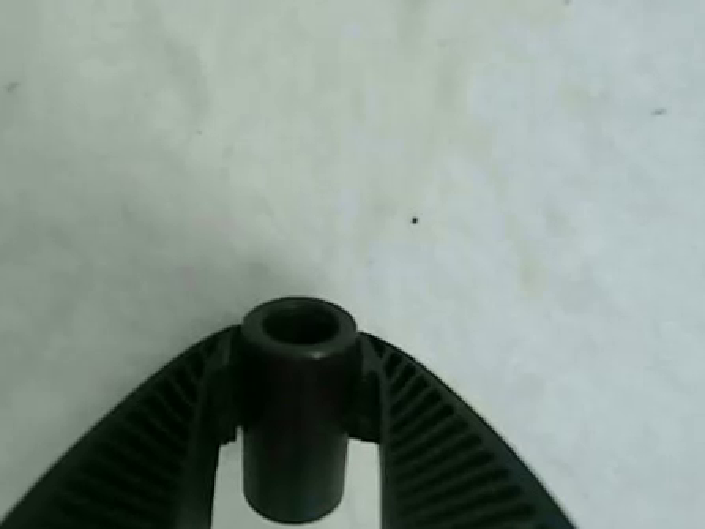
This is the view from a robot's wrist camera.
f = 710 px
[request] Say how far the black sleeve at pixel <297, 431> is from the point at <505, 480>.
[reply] Approximately 0.037 metres.
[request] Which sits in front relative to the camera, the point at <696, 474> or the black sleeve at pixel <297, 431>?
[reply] Pretty sure it's the black sleeve at pixel <297, 431>.
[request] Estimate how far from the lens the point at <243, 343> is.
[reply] Depth: 0.115 metres.
